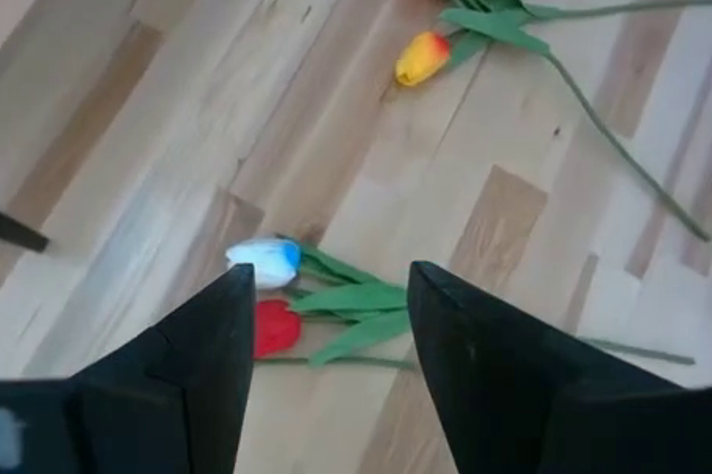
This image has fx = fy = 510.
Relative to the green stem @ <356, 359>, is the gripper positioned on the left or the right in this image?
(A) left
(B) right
A
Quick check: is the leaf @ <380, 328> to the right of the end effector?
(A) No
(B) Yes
B
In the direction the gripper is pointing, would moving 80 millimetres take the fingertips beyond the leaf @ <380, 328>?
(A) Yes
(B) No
B
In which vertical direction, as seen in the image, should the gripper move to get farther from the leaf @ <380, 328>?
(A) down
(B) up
B
